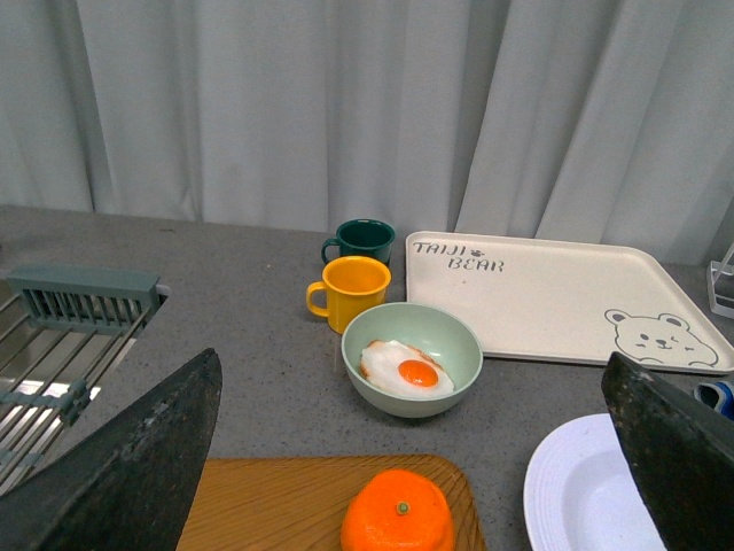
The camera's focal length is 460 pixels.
Horizontal centring check: should the plate at column 582, row 502 move left or right, with the camera held still?
Left
To end up at the orange at column 401, row 511, should the plate at column 582, row 502 be nudged left or right?
Left
Does forward motion of 22 cm put the gripper's fingertips on the near side of the point level with the orange at column 401, row 511? (yes/no)
No
Advancing 7 cm: do the gripper fingertips pass the plate at column 582, row 502? (yes/no)
No
